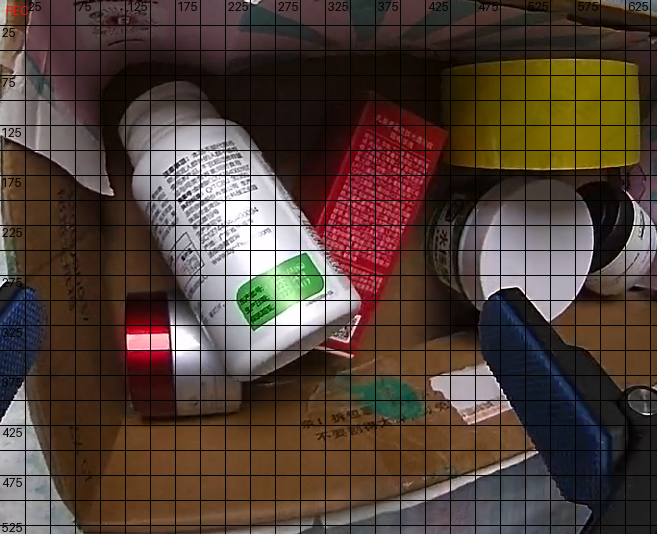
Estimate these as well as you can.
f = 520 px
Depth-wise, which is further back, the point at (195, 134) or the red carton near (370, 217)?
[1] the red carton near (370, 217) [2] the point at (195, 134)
1
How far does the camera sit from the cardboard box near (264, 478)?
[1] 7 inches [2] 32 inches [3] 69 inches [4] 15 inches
1
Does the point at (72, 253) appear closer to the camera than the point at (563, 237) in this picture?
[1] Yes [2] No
1
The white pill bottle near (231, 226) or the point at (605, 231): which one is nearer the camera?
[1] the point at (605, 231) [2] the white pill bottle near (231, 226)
2
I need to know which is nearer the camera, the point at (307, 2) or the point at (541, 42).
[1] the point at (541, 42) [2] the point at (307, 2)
2
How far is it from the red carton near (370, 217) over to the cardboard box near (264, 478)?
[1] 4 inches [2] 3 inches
1
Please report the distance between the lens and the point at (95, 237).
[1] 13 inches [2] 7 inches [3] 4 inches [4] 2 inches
2
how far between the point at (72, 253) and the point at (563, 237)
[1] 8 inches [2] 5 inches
1
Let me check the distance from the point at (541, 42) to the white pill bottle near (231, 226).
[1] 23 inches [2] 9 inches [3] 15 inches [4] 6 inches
4
